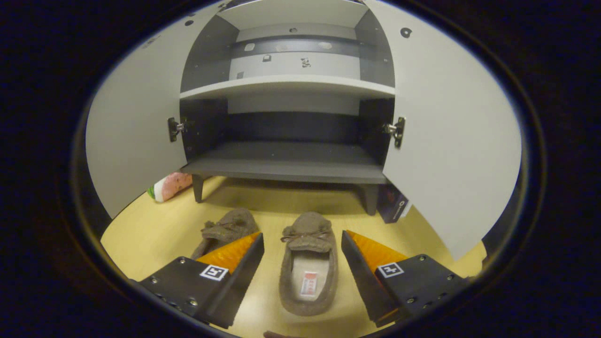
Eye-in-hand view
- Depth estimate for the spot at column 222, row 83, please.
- 20.3 cm
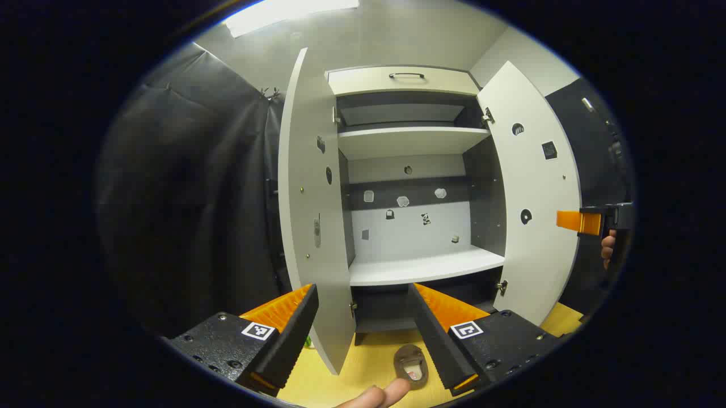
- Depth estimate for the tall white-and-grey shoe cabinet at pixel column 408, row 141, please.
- 53.4 cm
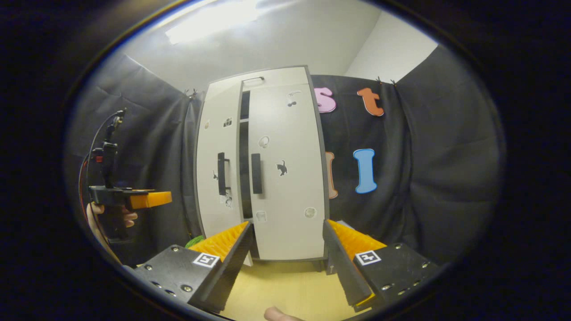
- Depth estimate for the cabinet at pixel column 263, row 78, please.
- 55.3 cm
